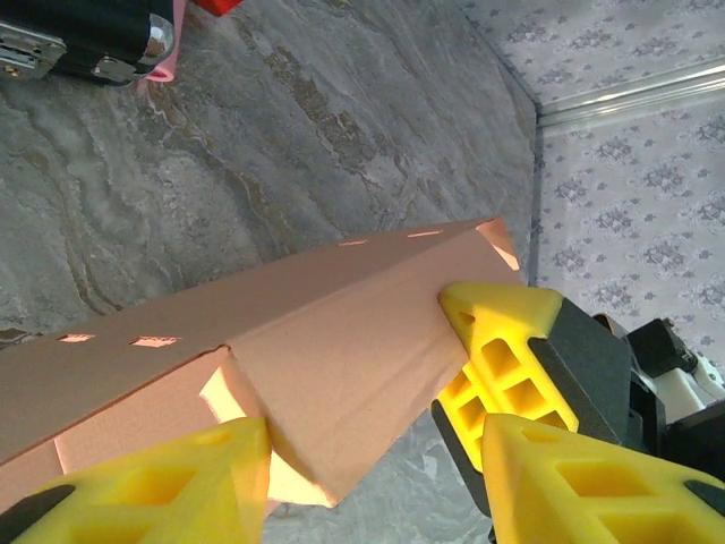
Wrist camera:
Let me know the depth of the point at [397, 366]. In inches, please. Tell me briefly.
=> In camera coordinates, the point at [397, 366] has a depth of 4.6 inches.
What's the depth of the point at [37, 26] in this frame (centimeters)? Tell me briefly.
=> The z-distance from the camera to the point at [37, 26] is 16.1 centimeters.
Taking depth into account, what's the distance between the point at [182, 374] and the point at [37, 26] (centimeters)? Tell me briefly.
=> The straight-line distance between the point at [182, 374] and the point at [37, 26] is 15.7 centimeters.
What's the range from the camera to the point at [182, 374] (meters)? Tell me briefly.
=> The depth of the point at [182, 374] is 0.086 meters.
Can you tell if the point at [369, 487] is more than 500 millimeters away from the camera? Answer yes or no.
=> No.
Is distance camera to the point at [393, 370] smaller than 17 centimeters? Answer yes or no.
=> Yes.
